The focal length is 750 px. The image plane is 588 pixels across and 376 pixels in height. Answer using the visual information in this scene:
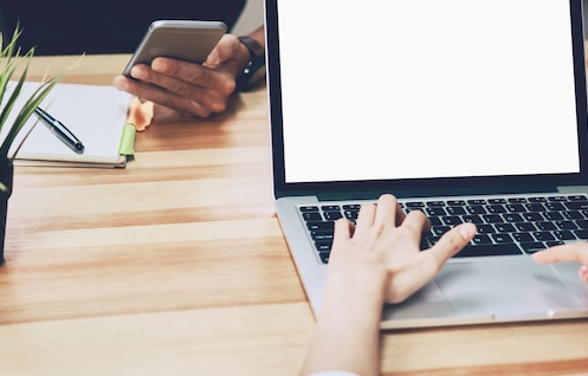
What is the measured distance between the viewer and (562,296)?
64 centimetres

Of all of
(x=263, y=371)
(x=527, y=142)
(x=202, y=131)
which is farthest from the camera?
(x=202, y=131)

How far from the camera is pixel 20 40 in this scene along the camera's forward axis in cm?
153

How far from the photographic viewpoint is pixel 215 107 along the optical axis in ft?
3.40

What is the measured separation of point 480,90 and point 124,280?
44cm

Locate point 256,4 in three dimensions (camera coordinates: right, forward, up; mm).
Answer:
(-140, 2755, 678)

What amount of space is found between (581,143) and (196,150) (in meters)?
0.46

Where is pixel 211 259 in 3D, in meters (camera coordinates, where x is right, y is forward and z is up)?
(-0.08, 0.71, -0.07)

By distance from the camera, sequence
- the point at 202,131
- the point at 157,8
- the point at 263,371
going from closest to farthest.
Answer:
1. the point at 263,371
2. the point at 202,131
3. the point at 157,8

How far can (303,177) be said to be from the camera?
0.80m

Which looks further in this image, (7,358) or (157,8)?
(157,8)

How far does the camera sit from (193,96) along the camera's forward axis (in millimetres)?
1018

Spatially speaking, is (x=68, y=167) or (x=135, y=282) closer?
(x=135, y=282)

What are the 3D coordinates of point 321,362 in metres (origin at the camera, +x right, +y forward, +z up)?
(0.02, 0.54, -0.13)

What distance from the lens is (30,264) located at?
2.27 ft

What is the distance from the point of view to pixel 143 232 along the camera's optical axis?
2.46 ft

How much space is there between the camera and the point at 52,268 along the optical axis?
684 millimetres

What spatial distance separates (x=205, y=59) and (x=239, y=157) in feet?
0.62

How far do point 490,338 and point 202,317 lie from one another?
23 centimetres

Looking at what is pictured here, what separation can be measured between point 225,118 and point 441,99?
341mm

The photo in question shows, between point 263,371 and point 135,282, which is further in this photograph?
point 135,282

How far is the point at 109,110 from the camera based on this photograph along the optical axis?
102cm

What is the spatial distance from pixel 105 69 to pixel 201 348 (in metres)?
0.73
